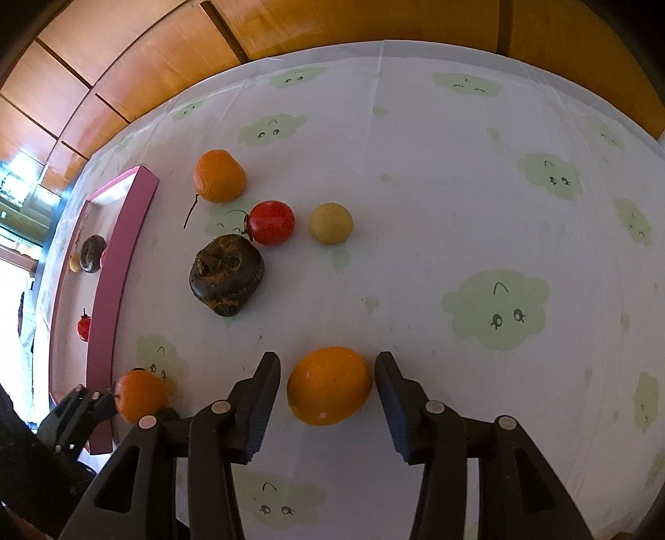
What's the difference between how far the tangerine located at x=140, y=395 is and how far the smooth orange fruit located at x=329, y=385 is from the camera?
about 2.2 cm
Length of the straight line joining the tangerine located at x=140, y=395 and the smooth orange fruit located at x=329, y=385?
about 12.2 cm
Please determine how far apart the spot at pixel x=529, y=236 and the spot at pixel x=316, y=249 are.
about 13.6 cm
Tell me the distance from the viewpoint to the spot at pixel x=486, y=177.
about 13.5 cm
What distance separates the spot at pixel x=529, y=236 from the camera?
about 11.9 cm
What is the true 3D distance from the spot at pixel x=240, y=252 to the spot at pixel x=148, y=339?
about 11.8 cm
